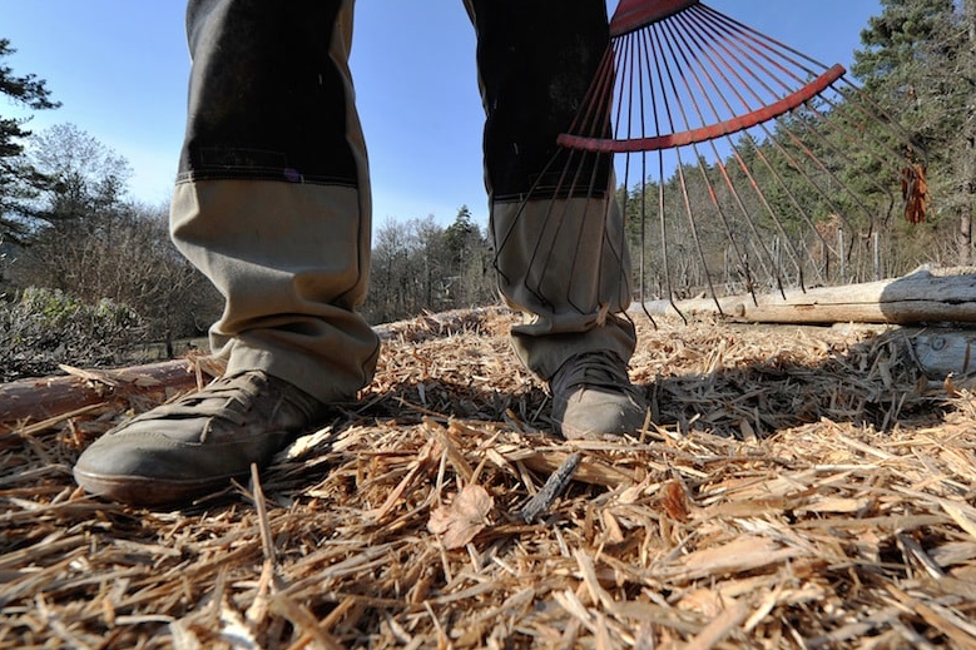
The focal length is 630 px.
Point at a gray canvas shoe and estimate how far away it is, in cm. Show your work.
Pixel: (198, 440)
Endpoints: (80, 484), (316, 400)
Apparent size = sqrt((316 - 80)^2 + (484 - 400)^2) = 251 px
Real size: about 23.6 cm
Depth = focal length * real size / apparent size = 630 * 23.6 / 251 = 59.2 cm
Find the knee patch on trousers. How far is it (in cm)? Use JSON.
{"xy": [262, 46], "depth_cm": 67.7}
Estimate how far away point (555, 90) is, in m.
0.78
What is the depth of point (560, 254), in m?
0.81
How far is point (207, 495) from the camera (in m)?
0.58
